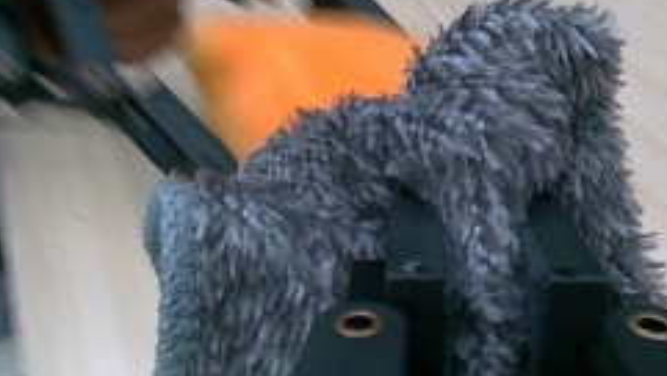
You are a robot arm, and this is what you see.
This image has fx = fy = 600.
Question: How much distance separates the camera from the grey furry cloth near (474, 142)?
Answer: Estimated at 8.2 cm.

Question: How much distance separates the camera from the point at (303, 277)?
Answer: Estimated at 9.1 cm.

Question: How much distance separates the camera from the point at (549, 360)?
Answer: Estimated at 7.1 cm.

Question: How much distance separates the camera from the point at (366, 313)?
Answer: Estimated at 7.0 cm.

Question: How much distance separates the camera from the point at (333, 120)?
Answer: Estimated at 9.6 cm.

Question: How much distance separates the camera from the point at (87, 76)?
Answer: Estimated at 15.7 cm.

